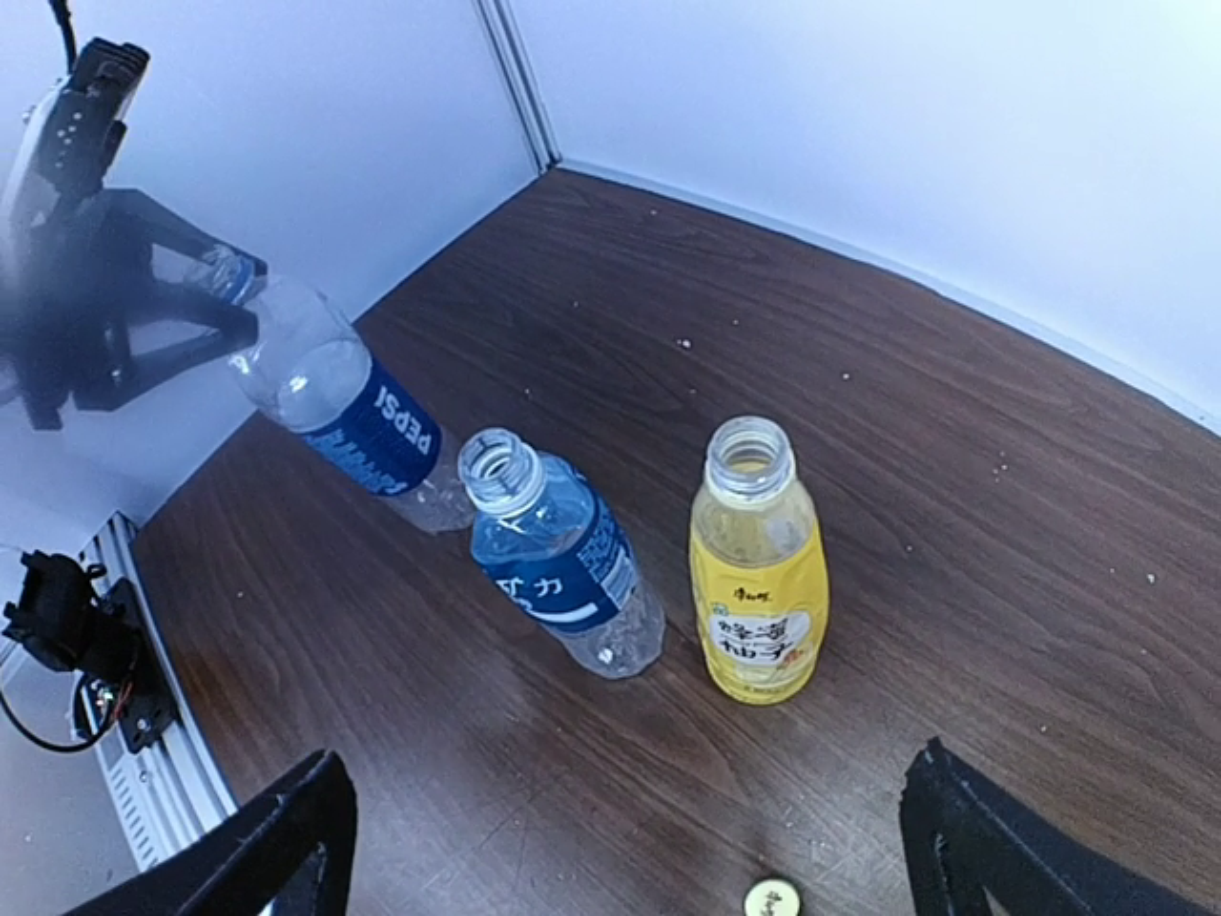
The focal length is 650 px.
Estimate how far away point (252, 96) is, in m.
0.523
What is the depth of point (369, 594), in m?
0.468
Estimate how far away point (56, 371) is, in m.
0.181
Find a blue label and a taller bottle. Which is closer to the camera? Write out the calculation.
Blue label: pixel (384, 439), depth ≈ 29.5 cm
Taller bottle: pixel (308, 373), depth ≈ 25.6 cm
Comparison: 25.6 < 29.5
Answer: taller bottle
